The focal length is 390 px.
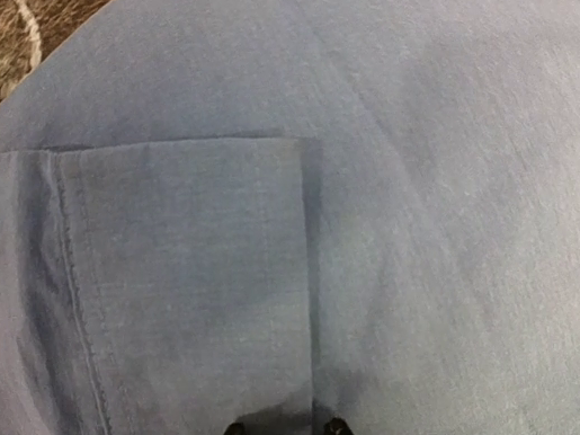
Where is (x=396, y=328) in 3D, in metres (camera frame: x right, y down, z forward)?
(0.024, 0.024, 0.081)

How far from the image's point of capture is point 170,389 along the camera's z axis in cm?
8.3

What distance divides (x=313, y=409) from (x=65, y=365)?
0.218 ft

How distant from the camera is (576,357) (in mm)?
76

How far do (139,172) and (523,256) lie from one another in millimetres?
92

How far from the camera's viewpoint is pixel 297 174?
0.272 feet

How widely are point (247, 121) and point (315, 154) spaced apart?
17 mm

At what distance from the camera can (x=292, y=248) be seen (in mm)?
83

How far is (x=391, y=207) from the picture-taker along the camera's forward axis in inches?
3.18

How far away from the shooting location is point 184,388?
0.273ft

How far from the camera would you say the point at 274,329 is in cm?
8.3

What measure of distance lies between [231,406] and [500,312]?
6.7cm

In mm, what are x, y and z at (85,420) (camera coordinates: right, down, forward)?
(-56, 55, 85)

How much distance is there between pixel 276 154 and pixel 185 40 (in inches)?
1.55

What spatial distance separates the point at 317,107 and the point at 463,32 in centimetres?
4.0

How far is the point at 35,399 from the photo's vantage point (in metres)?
0.09

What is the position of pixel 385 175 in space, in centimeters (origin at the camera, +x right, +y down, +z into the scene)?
(2.0, -0.9, 8.1)

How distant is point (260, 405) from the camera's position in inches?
3.23
